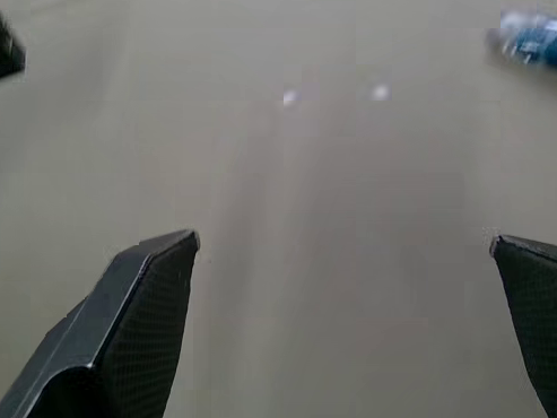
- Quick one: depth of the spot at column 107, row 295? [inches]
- 2.7 in, roughly.
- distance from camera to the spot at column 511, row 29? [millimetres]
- The spot at column 511, row 29 sits about 169 mm away.
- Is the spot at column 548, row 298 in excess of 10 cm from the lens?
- Nope
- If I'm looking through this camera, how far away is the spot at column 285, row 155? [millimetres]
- Its depth is about 176 mm.
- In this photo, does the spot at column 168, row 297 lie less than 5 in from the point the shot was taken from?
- Yep
